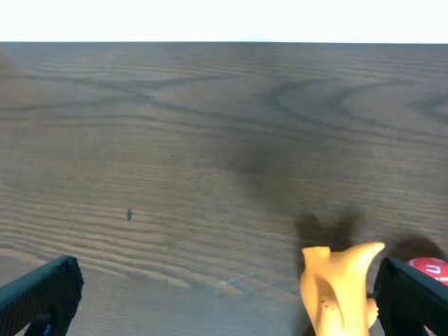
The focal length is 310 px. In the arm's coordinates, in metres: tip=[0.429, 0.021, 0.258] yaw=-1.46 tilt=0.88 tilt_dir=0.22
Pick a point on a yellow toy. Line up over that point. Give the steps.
Yellow toy: pixel (342, 312)
Going straight down, the gripper lands at: (250, 294)
Offset right in the image ≈ 0.078 m
Offset up in the image ≈ -0.016 m
Image right, in the arm's axes = (cos(yaw), sin(yaw)) = (cos(-1.46), sin(-1.46)) = (0.111, -0.994)
Image up, in the arm's axes = (-sin(yaw), cos(yaw)) = (0.994, 0.111)
Move = offset right × image right + offset up × image up = 0.078 × (0.111, -0.994) + (-0.016) × (0.994, 0.111) = (-0.007, -0.079) m
New position = tip + move = (0.429, 0.021) + (-0.007, -0.079) = (0.422, -0.058) m
Distance to move = √((-0.007)² + (-0.079)²) = 0.079 m
Already lined up (within 0.02 m)? 0.079 ≥ 0.02, so no
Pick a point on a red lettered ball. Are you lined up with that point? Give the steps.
Red lettered ball: pixel (432, 265)
Going straight down, the gripper lands at: (250, 294)
Offset right in the image ≈ 0.162 m
Offset up in the image ≈ 0.022 m
Image right, in the arm's axes = (cos(yaw), sin(yaw)) = (cos(-1.46), sin(-1.46)) = (0.111, -0.994)
Image up, in the arm's axes = (-sin(yaw), cos(yaw)) = (0.994, 0.111)
Move = offset right × image right + offset up × image up = 0.162 × (0.111, -0.994) + 0.022 × (0.994, 0.111) = (0.040, -0.159) m
New position = tip + move = (0.429, 0.021) + (0.040, -0.159) = (0.469, -0.138) m
Distance to move = √(0.040² + (-0.159)²) = 0.164 m
Lined up (within 0.02 m)? 0.164 ≥ 0.02, so no
